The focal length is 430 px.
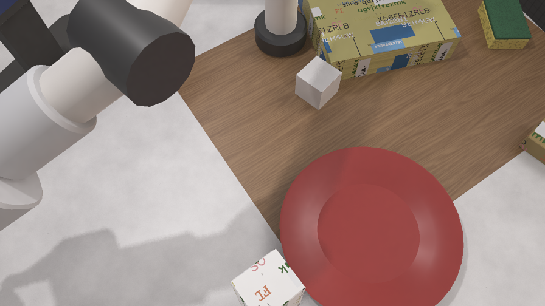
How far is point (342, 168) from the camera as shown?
587 mm

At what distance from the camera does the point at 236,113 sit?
2.103 ft

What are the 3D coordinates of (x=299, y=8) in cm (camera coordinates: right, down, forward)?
(4.6, -24.5, 73.5)

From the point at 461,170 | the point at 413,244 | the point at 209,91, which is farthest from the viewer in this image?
the point at 209,91

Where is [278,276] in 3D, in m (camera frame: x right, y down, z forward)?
(0.005, 0.097, 0.341)

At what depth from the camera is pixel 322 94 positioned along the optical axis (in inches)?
23.94

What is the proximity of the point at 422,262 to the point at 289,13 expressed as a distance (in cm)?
38.4

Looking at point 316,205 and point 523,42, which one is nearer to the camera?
point 316,205

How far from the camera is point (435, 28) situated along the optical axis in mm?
648

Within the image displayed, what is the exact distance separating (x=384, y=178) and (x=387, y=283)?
13.8cm

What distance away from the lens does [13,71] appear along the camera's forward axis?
2.182ft

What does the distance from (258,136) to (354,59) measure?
178mm

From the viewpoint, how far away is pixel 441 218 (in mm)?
553

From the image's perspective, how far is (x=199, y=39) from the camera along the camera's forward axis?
706 millimetres

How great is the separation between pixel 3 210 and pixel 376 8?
56.0 cm

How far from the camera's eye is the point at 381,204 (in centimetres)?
57.2

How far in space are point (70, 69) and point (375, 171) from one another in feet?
1.328

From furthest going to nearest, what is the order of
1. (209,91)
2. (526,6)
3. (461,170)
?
(526,6), (209,91), (461,170)

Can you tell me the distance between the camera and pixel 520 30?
67.4 cm

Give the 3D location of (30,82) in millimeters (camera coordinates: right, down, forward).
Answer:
(-175, -51, 315)

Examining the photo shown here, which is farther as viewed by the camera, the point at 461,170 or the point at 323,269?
the point at 461,170

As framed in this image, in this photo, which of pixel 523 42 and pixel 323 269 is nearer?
pixel 323 269

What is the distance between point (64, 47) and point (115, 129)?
17.7 cm
